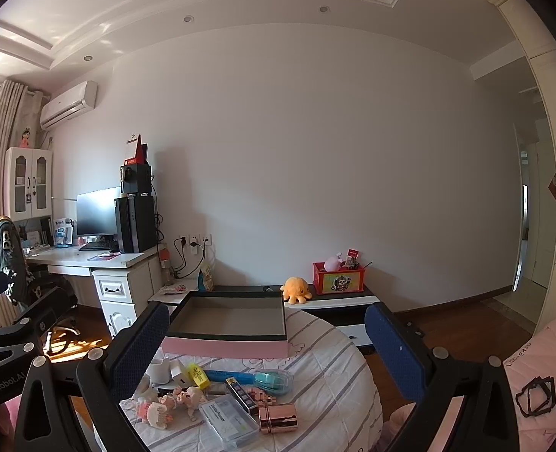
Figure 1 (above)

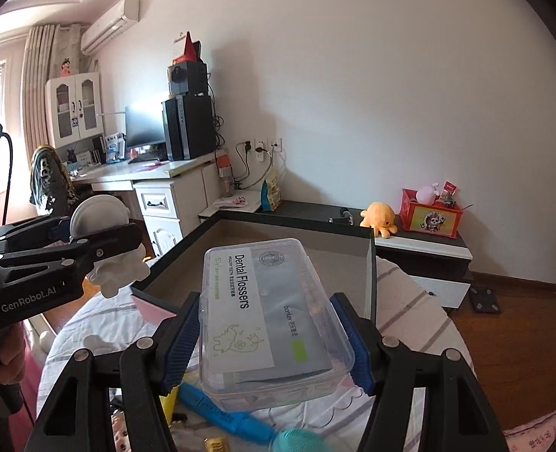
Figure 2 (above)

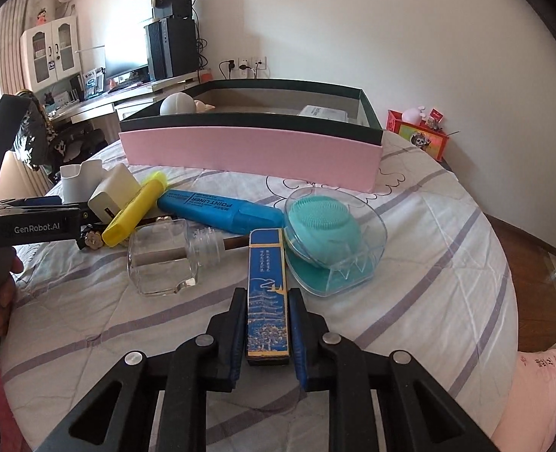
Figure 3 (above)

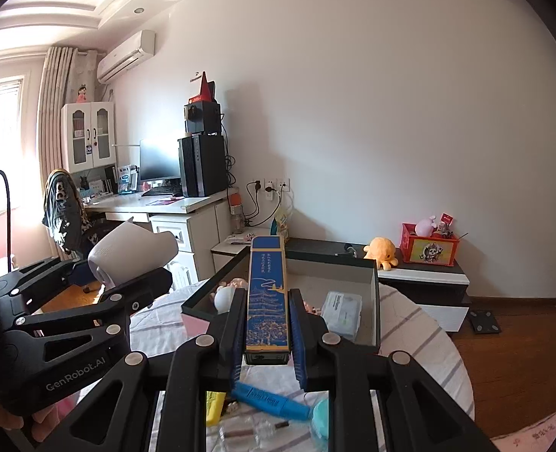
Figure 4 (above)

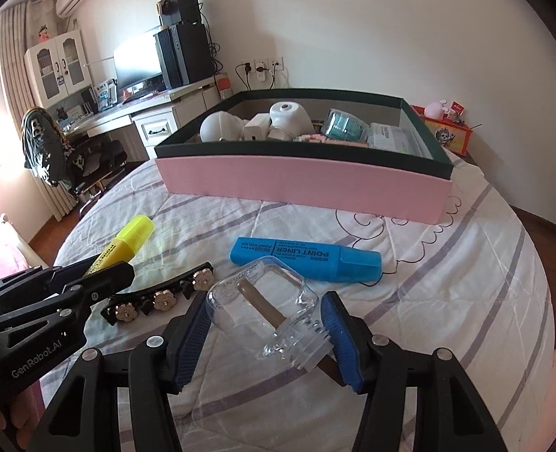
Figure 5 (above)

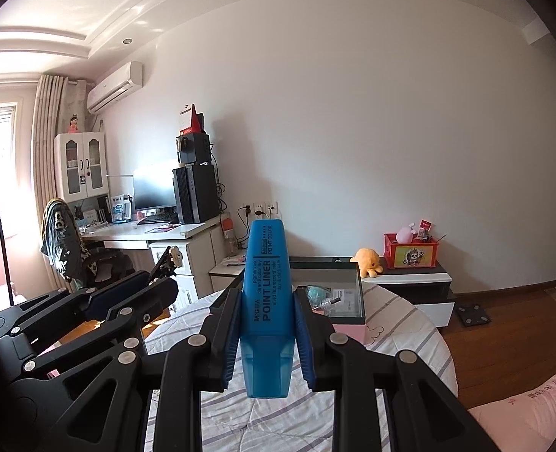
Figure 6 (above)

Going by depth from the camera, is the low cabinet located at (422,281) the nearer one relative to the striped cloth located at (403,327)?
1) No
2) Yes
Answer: 1
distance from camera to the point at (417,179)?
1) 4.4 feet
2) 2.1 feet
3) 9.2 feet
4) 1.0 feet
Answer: 1
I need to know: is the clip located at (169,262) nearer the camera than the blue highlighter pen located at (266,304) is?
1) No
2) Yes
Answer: 1
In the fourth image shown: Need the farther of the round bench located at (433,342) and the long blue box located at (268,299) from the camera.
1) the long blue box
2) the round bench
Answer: 2
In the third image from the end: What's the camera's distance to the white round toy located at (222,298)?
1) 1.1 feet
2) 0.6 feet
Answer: 1
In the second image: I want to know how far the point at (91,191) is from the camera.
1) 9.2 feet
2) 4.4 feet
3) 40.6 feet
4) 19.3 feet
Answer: 2
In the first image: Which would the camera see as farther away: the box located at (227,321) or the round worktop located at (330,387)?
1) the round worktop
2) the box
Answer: 2
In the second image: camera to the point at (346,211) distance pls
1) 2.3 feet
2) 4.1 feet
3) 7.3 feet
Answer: 2
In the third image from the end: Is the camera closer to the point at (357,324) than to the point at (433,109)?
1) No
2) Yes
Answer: 2
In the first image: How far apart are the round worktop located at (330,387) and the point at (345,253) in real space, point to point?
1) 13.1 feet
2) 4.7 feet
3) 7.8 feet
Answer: 2
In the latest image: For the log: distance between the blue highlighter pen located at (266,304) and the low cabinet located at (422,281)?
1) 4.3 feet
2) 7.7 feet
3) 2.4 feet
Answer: 1
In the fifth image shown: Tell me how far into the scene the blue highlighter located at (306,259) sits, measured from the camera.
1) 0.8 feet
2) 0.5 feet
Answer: 2
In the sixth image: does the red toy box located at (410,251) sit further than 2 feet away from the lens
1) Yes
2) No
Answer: 1
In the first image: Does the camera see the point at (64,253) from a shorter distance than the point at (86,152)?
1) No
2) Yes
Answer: 2
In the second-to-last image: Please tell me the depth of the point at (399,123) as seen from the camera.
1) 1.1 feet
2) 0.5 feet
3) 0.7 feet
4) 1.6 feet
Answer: 1
